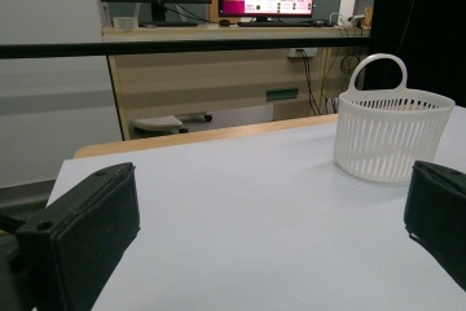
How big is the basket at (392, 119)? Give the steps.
True span ≈ 12.4 cm
Opposite edges: (340, 102), (439, 140)
Apparent span = √((439 − 340)² + (140 − 102)²) = 106 px
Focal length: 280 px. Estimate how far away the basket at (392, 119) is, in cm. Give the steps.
Depth = focal length × true span ÷ apparent span = 280 × 12.4 ÷ 106 = 32.8 cm
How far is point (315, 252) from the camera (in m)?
0.245
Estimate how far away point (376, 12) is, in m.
1.347
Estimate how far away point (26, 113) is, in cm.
120.7
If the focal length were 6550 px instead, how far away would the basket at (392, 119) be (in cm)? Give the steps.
Depth = focal length × true span ÷ apparent span = 6550 × 12.4 ÷ 106 = 766.2 cm
